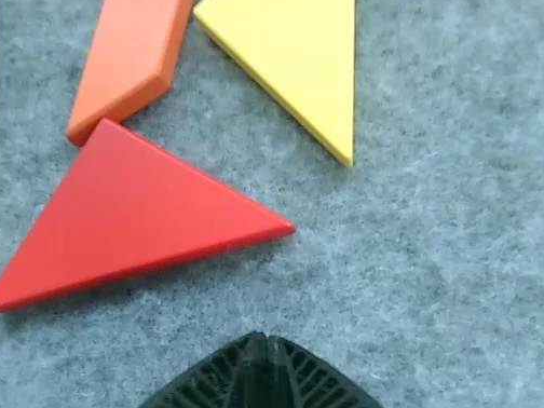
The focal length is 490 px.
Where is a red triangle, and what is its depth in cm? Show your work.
Pixel: (131, 211)
Endpoints: (99, 125), (139, 274)
Size in pixels = sqrt((139 - 99)^2 + (274 - 125)^2) = 154 px
True size: about 4.7 cm
Depth = focal length * true size / size in pixels = 490 * 4.7 / 154 = 15.0 cm
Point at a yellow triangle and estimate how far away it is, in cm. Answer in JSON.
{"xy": [291, 40], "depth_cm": 14.2}
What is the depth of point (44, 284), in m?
0.14
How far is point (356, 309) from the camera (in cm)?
13.6
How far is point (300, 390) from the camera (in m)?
0.11
